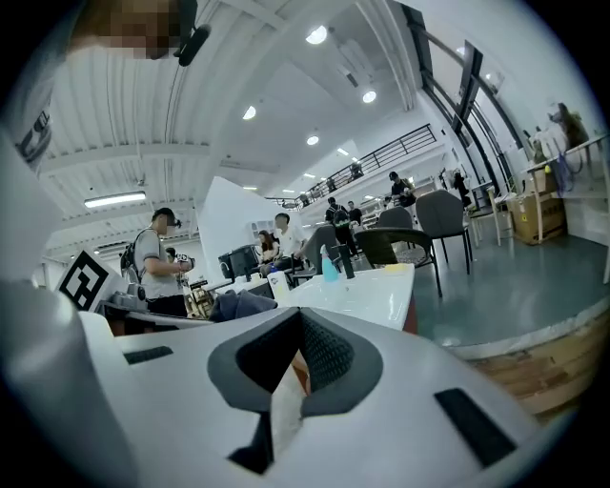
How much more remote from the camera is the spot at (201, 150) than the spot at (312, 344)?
1.59 m
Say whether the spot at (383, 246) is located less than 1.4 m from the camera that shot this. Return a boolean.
true
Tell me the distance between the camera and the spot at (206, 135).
1.55 m
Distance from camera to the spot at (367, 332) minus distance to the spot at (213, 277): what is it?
-2.71 m
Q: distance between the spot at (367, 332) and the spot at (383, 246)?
0.87 m
